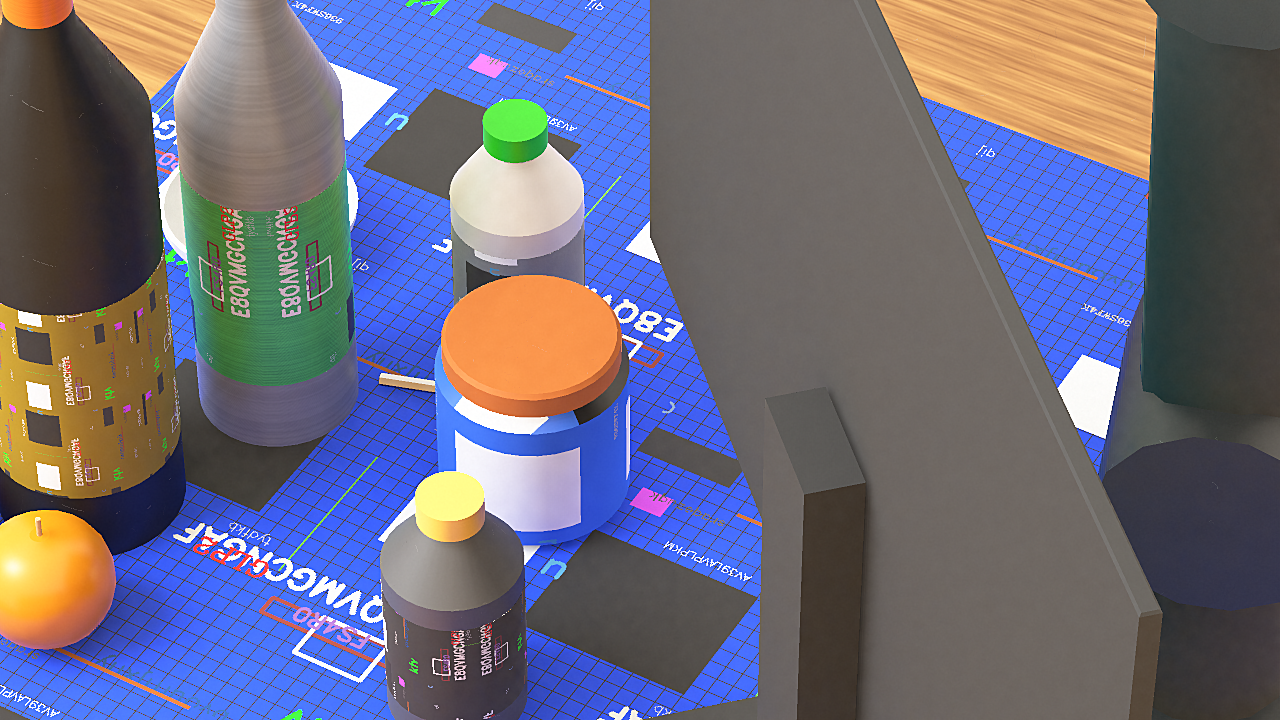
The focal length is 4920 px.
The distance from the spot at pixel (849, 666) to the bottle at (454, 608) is 0.2 metres.
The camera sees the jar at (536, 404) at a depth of 2.2 metres.
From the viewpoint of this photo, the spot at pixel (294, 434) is 2.3 metres away.
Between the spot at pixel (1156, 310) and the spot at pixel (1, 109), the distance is 0.5 metres.
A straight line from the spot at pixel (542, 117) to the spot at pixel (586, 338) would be 0.1 metres long.
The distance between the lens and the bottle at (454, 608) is 2.1 metres.
